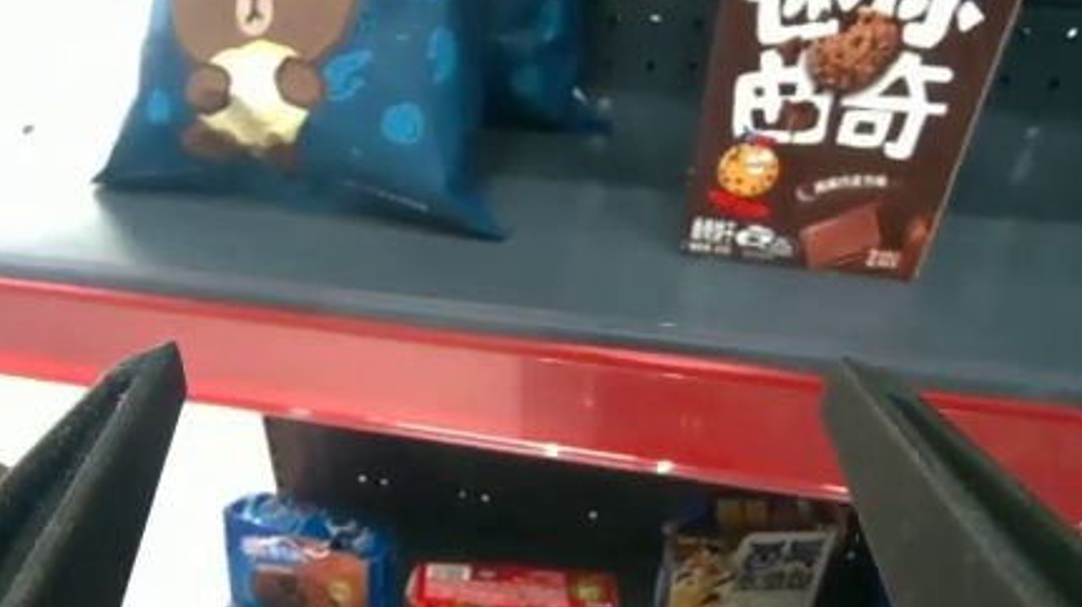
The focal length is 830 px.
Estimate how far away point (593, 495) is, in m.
0.72
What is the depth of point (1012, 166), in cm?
41.1
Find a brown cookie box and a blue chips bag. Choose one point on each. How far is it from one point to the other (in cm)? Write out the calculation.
Brown cookie box: at (847, 104), depth ≈ 28.9 cm
Blue chips bag: at (299, 79), depth ≈ 33.3 cm
Gap in the image plane ≈ 20.2 cm
Depth gap = 33.3 - 28.9 = 4.4 cm
Total distance = sqrt(gap in the image plane^2 + depth gap^2) = sqrt(20.2^2 + 4.4^2) = 20.7 cm
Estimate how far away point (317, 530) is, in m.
0.67
